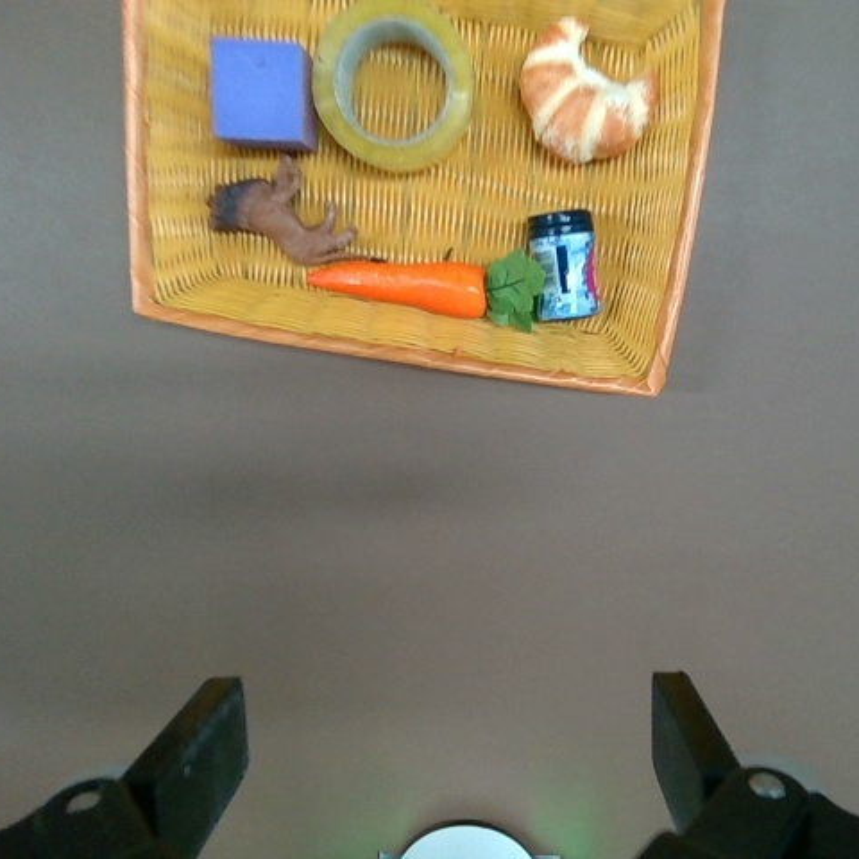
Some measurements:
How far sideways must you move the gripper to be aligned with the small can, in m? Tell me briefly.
That's 0.061 meters right.
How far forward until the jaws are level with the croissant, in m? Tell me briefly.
Approx. 0.348 meters.
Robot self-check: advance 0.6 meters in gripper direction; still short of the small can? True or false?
false
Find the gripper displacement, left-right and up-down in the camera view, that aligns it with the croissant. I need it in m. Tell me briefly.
0.079 meters right and 0.243 meters up, then it's aligned.
